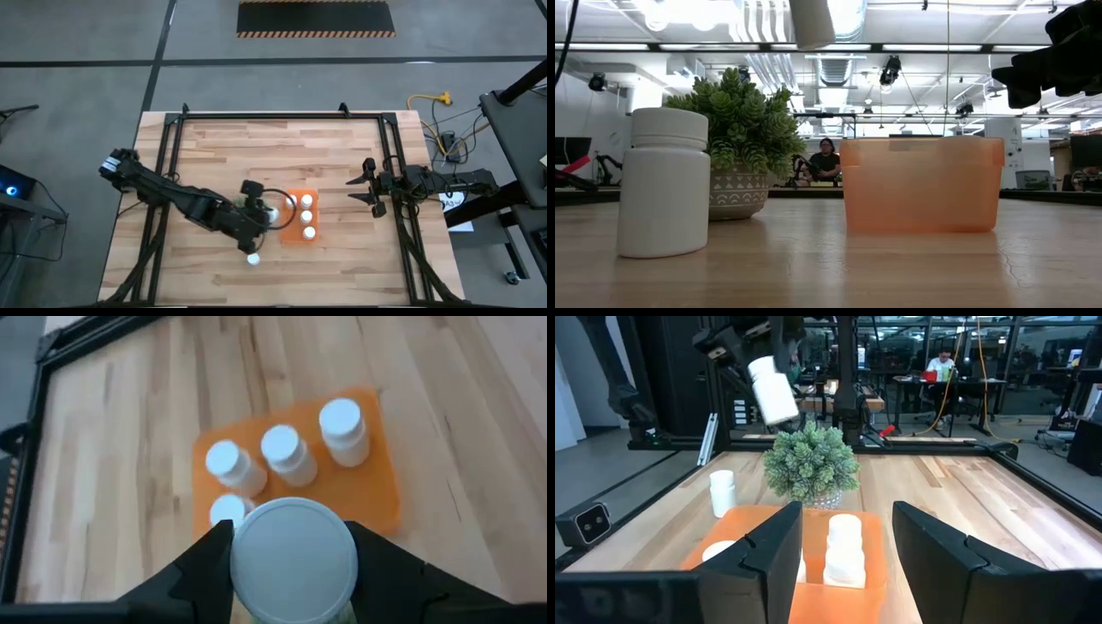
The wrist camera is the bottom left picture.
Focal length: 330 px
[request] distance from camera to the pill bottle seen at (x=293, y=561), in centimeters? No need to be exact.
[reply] 9 centimeters
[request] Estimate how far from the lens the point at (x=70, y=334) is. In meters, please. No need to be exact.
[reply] 0.60 meters
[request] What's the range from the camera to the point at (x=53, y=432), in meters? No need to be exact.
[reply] 0.55 meters
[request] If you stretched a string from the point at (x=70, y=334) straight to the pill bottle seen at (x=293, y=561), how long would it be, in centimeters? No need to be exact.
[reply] 70 centimeters
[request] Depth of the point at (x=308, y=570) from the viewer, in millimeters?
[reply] 90 millimeters
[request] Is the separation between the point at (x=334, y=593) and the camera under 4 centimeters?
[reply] no
